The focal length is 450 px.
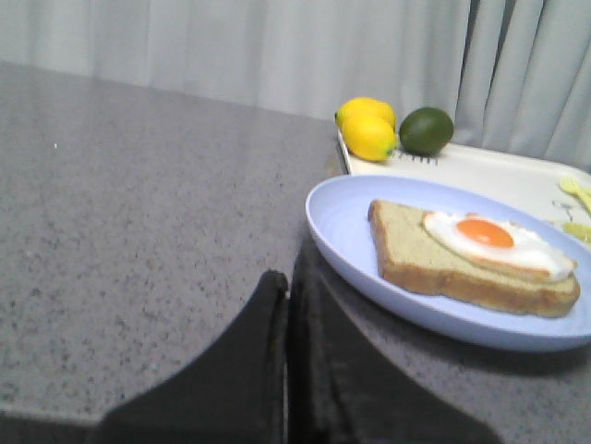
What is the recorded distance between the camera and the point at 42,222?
1.021 feet

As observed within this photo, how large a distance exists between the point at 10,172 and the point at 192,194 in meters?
0.146

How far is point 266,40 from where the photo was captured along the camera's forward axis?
0.726m

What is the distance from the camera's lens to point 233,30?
0.717 metres

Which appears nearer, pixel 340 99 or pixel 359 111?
pixel 359 111

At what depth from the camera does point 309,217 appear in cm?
31.4

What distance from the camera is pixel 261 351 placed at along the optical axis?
0.079 metres

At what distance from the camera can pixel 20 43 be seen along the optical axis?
2.364ft

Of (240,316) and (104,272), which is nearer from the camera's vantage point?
(240,316)

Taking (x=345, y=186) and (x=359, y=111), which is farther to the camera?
(x=359, y=111)

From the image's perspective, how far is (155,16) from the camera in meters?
0.703

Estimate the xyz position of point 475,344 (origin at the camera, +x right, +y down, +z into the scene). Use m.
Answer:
(0.105, 0.084, 0.269)

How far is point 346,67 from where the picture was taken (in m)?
0.750

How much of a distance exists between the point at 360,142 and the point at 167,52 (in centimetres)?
36.5

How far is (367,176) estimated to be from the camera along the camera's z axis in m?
0.424

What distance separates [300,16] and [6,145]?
0.466 meters

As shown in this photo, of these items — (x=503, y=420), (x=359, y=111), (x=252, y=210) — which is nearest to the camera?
(x=503, y=420)

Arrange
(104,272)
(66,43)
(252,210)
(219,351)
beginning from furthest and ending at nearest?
(66,43)
(252,210)
(104,272)
(219,351)

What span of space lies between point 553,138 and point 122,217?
2.485ft

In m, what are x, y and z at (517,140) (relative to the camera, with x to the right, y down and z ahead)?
(0.389, -0.108, 0.802)

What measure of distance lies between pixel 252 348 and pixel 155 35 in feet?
2.386

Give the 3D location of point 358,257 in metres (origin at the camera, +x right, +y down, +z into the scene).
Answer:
(0.046, 0.041, 0.334)

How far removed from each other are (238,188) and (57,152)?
0.572ft
